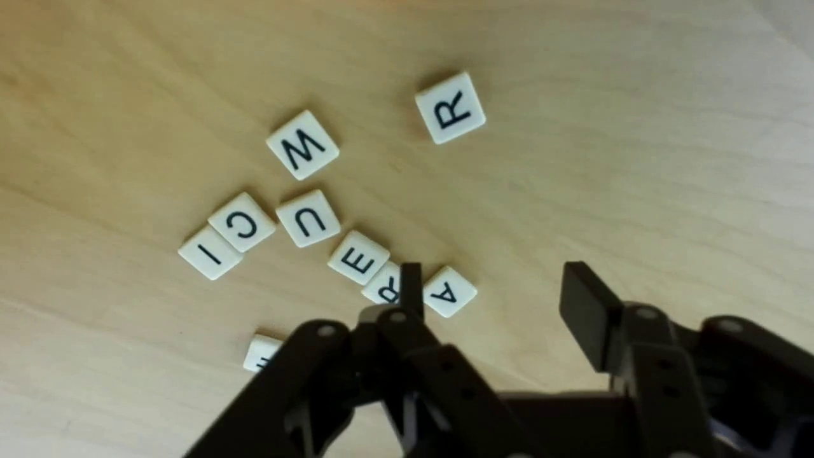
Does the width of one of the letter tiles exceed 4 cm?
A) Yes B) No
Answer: B
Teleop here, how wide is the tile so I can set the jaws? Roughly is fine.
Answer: 2 cm.
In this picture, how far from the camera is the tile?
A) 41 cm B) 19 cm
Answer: B
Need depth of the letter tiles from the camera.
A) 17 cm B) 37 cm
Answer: A
